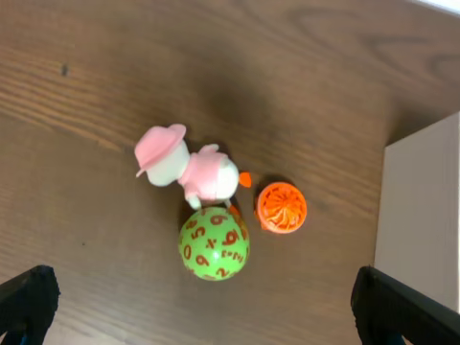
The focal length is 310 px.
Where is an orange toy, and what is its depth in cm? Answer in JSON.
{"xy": [281, 201], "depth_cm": 32.0}
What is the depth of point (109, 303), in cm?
29.7
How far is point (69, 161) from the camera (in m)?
0.326
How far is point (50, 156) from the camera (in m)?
0.325
